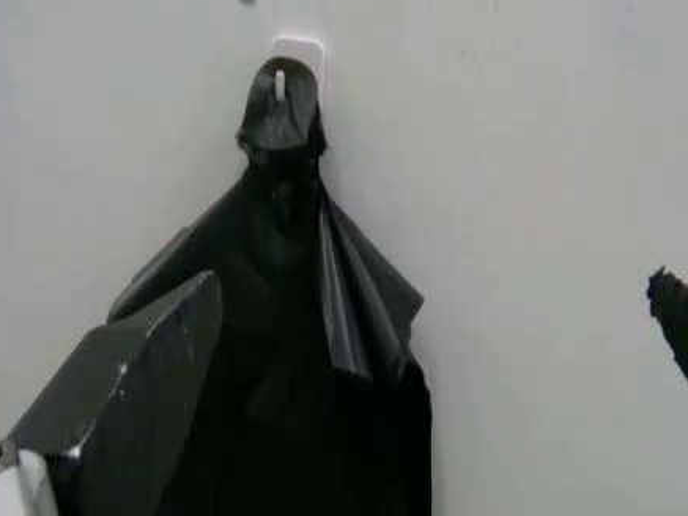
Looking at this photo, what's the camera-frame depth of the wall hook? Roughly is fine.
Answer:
It's roughly 458 millimeters from the lens.
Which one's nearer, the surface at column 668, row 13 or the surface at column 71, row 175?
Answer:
The nearer one is the surface at column 668, row 13.
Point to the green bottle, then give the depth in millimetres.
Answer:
I don't see a green bottle.
